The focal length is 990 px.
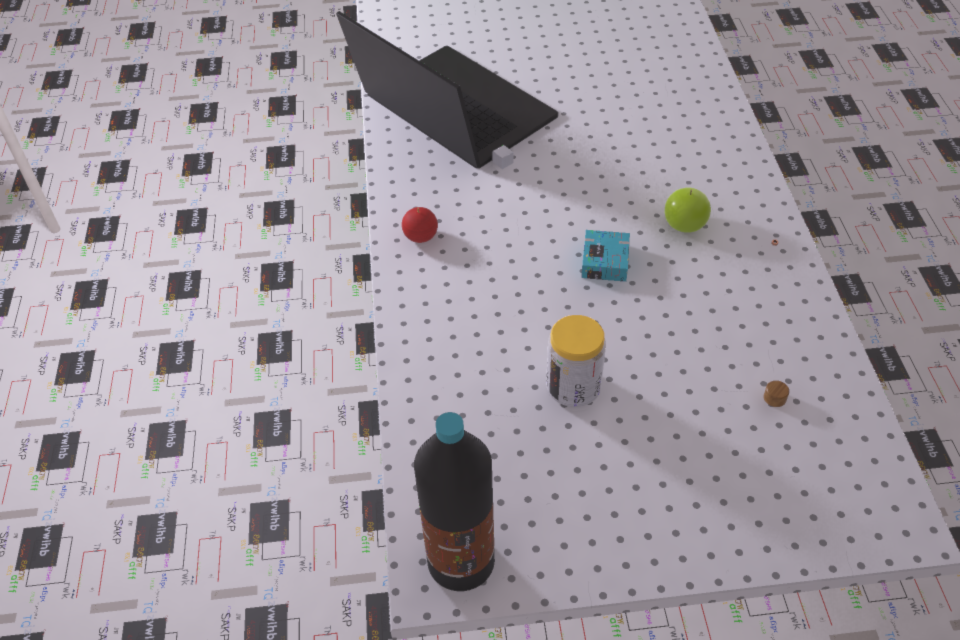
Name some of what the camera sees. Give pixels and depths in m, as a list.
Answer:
- cube [503, 157]: 1.760 m
- laptop [442, 98]: 1.677 m

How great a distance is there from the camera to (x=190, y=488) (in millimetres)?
2218

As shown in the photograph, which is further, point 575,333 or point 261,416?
point 261,416

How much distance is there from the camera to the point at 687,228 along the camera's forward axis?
1629 millimetres

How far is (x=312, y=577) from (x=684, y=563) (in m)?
1.033

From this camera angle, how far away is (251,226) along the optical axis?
108.86 inches

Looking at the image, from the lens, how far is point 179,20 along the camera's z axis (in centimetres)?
344.8

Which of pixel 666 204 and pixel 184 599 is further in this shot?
pixel 184 599

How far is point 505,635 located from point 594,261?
32.98 inches

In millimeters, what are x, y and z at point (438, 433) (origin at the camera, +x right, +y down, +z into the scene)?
(-44, 120, 1045)

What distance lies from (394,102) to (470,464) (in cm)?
97.3

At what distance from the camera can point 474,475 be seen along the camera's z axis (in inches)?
42.43

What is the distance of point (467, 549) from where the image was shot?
3.848 feet

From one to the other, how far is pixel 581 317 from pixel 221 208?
5.603 ft

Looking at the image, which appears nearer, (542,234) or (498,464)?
(498,464)

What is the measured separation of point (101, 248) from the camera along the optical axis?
2.723 meters

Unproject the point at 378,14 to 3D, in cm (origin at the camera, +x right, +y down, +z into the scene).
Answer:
(-21.7, -65.5, 211.5)

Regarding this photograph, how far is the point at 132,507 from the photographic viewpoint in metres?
2.190
